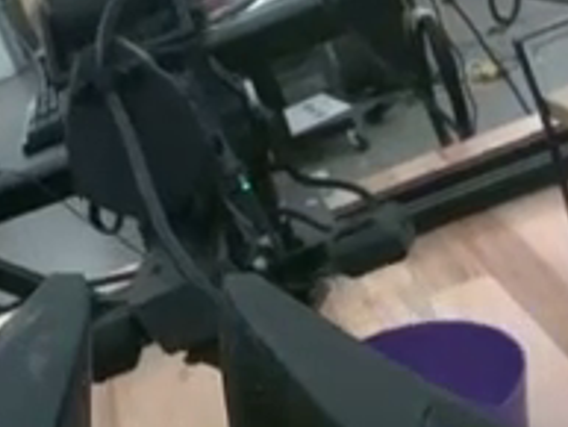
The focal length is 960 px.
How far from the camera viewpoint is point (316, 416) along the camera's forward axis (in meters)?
0.08

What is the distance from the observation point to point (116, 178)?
1.395 ft

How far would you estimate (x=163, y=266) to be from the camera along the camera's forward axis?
0.44 meters

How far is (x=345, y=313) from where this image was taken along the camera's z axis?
705mm

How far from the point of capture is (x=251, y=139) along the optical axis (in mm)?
723

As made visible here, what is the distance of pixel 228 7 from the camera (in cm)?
130.9

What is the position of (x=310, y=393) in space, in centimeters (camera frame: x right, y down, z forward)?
(0.2, 1.4, 8.1)

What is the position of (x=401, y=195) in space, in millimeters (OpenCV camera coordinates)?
(91, -16, 832)

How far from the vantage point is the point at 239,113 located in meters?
0.71

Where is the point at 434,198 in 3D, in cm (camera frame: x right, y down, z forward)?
(11.3, -1.3, 80.9)

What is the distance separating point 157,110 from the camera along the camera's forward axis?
432mm

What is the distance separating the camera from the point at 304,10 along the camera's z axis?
3.913 feet
